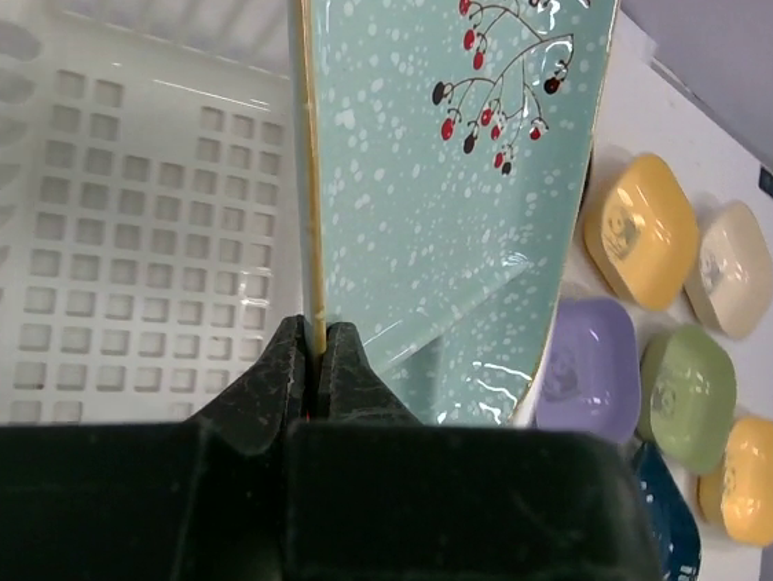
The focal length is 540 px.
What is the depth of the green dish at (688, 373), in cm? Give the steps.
Real size ~ 15.2 cm
Opposite edges: (685, 465), (691, 325)
Apparent size = sqrt((691 - 685)**2 + (465 - 325)**2) = 140 px
Depth = focal length * real size / apparent size = 540 * 15.2 / 140 = 58.6 cm
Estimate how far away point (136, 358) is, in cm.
33.5
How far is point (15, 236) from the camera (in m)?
0.31
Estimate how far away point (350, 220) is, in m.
0.15
